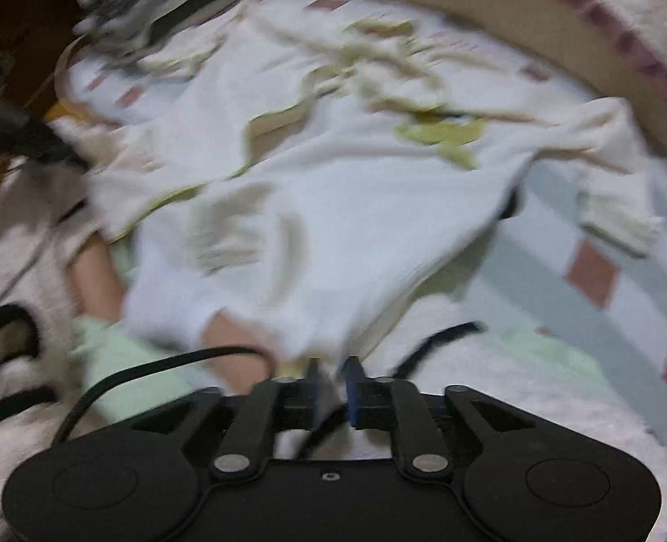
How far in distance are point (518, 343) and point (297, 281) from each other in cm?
23.9

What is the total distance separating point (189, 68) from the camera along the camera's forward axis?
1.718 ft

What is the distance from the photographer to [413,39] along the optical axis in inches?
17.90

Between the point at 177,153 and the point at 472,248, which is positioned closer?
the point at 472,248

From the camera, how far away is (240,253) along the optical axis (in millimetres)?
347

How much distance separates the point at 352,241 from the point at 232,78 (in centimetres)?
37.1

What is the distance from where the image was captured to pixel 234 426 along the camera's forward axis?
0.068 meters

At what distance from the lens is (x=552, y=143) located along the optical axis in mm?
363

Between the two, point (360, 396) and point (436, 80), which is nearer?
point (360, 396)

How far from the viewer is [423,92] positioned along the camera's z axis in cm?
41.2

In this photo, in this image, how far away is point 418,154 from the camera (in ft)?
1.268

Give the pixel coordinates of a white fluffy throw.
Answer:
[491, 383]

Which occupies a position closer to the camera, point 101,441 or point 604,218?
point 101,441

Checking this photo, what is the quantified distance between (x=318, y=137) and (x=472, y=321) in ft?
0.955

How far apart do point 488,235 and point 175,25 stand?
2.410 ft

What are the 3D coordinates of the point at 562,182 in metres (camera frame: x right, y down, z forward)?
(0.293, -0.117, 0.346)

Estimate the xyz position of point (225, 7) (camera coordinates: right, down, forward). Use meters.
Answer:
(-0.255, -0.639, 0.592)

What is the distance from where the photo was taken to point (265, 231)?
353mm
